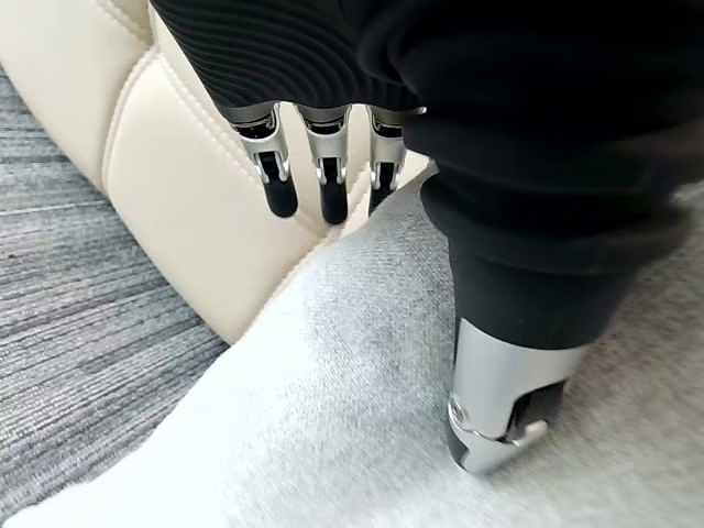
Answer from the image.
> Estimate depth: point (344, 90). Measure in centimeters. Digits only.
7.9
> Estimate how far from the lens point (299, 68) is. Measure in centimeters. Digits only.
7.4
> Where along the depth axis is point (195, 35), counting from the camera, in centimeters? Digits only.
7.0
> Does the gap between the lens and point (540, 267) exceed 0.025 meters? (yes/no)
yes
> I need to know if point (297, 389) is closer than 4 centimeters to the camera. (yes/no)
no
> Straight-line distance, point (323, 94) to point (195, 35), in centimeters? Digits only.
2.8
